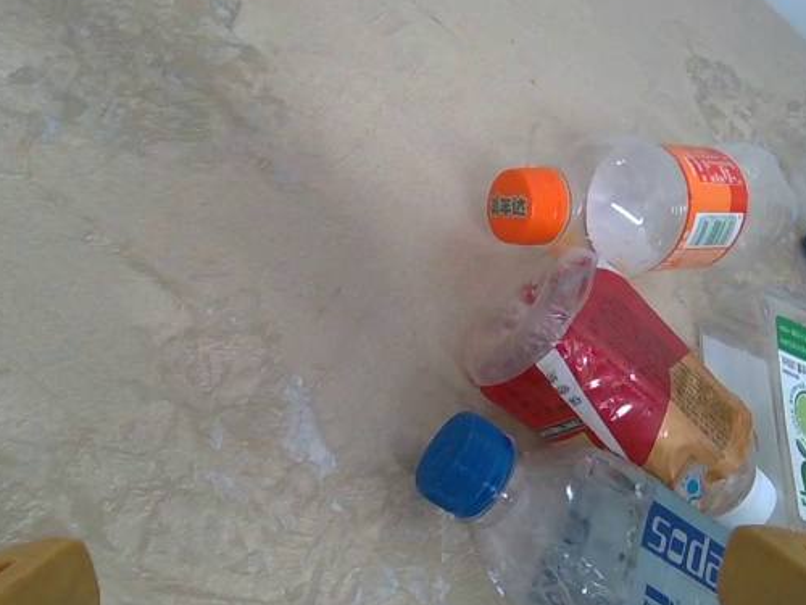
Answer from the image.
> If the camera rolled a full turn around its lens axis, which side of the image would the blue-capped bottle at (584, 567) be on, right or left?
right
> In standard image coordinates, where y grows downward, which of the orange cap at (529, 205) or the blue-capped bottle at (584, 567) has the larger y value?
the blue-capped bottle
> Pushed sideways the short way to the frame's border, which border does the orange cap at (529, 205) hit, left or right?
right
